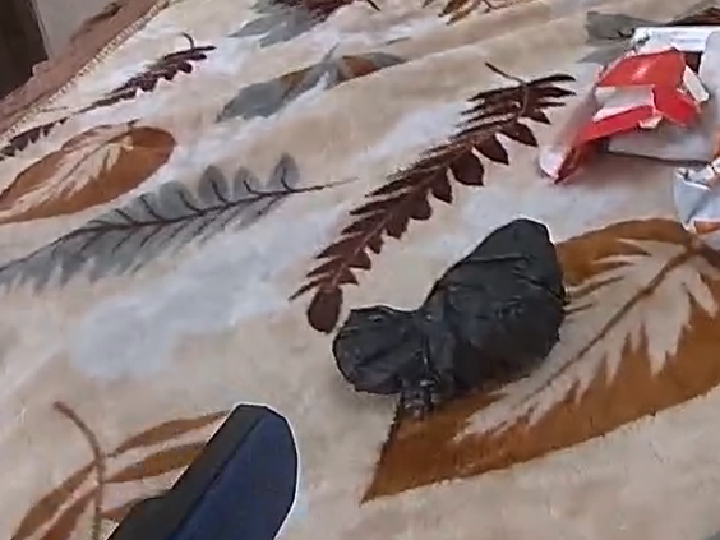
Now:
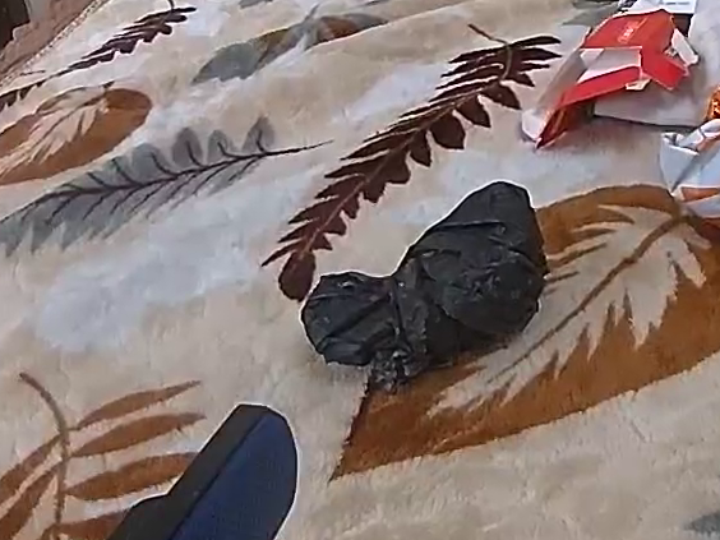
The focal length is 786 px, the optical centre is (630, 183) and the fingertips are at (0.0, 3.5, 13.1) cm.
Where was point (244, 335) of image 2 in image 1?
[276, 363]
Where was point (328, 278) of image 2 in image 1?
[357, 312]
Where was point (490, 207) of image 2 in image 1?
[513, 243]
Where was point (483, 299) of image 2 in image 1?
[506, 329]
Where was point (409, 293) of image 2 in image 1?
[436, 325]
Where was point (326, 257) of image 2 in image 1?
[353, 291]
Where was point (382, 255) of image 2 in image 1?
[408, 289]
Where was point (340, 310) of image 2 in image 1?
[369, 342]
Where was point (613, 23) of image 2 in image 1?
[626, 62]
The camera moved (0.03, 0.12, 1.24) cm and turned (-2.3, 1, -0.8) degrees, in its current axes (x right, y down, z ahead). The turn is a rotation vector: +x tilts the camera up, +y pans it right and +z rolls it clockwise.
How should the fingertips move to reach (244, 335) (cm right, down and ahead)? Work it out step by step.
Same point in image 1: (276, 363)
Lens distortion: too large to triangulate
Depth ≈ 25.2 cm
Right of the camera ≈ -13.8 cm
Down from the camera ≈ 5.4 cm
From the fingertips = (right, down, depth) - fingertips = (-13.8, 5.4, 25.2) - (0.0, 3.5, 13.1) = (-13.8, 1.9, 12.1) cm
Is that point where the fingertips would close? no
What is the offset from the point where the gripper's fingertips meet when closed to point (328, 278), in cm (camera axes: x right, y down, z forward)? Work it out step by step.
Same point in image 1: (357, 312)
Lens distortion: too large to triangulate
Depth ≈ 23.1 cm
Right of the camera ≈ -9.4 cm
Down from the camera ≈ 3.0 cm
From the fingertips = (right, down, depth) - fingertips = (-9.4, 3.0, 23.1) - (0.0, 3.5, 13.1) = (-9.4, -0.5, 10.0) cm
Is that point where the fingertips would close? no
